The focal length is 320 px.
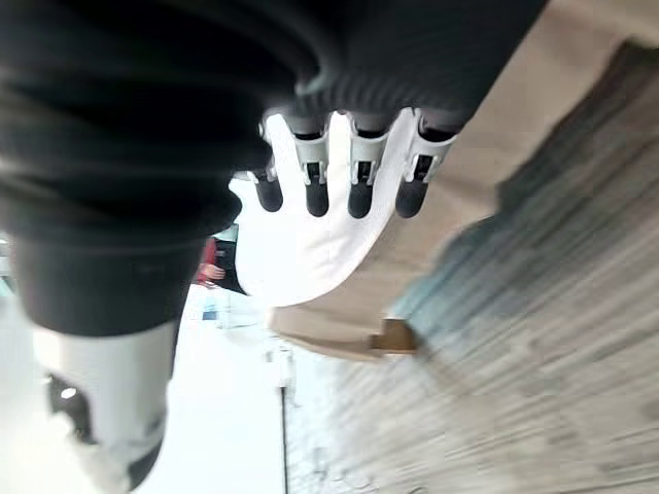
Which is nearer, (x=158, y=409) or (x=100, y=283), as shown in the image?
(x=100, y=283)

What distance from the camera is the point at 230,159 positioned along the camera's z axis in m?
0.063

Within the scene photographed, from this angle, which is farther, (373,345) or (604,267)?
(373,345)

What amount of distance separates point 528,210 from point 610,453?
483 mm

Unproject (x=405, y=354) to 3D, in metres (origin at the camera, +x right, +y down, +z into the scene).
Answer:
(0.306, 0.307, 1.084)

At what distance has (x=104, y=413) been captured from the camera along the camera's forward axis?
0.072 m

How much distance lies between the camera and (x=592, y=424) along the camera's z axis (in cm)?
60.1

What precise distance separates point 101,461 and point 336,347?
921mm

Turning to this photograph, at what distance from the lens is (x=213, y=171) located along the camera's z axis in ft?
0.205

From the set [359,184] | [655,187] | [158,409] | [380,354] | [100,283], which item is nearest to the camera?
[100,283]

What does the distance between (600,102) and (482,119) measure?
1.174 ft

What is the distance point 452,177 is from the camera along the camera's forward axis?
19.19 inches

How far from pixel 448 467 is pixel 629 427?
0.507 metres

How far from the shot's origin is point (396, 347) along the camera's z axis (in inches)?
41.79

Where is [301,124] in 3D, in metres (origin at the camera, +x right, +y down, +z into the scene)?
(-0.004, -0.050, 0.117)

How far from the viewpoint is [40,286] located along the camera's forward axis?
60mm

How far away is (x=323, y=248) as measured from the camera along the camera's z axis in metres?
0.573

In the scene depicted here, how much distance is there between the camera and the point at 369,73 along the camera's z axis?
7.2 centimetres

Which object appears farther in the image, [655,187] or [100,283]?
[655,187]

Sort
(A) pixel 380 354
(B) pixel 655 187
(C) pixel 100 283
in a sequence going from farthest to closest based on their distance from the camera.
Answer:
(A) pixel 380 354 > (B) pixel 655 187 > (C) pixel 100 283

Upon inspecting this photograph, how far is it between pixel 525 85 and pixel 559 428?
2.139ft

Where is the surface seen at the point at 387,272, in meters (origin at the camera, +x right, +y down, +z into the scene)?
(0.156, 0.021, 0.679)

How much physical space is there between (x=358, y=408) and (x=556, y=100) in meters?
1.304
